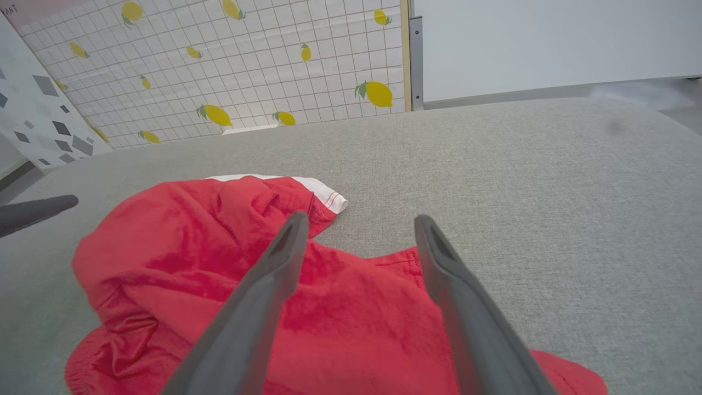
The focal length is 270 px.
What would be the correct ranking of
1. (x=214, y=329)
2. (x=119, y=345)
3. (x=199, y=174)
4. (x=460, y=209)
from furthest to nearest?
(x=199, y=174) > (x=460, y=209) > (x=119, y=345) > (x=214, y=329)

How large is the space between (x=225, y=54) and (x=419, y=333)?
0.963m

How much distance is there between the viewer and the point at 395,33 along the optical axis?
754 millimetres

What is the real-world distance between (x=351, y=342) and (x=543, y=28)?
1114 millimetres

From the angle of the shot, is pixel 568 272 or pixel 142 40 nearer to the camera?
pixel 568 272

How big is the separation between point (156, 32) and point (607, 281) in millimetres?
1143

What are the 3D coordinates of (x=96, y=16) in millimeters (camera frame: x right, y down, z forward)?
(-781, -554, 786)

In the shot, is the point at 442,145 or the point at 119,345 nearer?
the point at 119,345

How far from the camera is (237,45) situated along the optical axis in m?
0.817

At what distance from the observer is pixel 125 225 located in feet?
0.741

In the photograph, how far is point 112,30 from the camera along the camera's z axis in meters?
0.813

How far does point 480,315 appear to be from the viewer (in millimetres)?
67

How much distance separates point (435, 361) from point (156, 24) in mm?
1092

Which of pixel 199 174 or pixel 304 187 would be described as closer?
pixel 304 187

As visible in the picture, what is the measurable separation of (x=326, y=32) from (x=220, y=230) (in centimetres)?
74.2

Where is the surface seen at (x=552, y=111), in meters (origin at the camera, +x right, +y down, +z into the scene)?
(0.262, -0.111, 0.349)

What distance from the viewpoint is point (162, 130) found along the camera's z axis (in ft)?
3.462

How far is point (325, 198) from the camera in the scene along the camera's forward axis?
0.832 ft

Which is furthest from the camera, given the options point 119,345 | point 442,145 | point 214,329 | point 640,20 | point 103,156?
point 640,20

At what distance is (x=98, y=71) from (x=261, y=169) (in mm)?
1037

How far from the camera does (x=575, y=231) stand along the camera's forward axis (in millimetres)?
206

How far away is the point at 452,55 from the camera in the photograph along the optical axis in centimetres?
92.3

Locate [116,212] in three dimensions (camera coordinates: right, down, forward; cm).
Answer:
(-21.2, 1.4, 24.1)
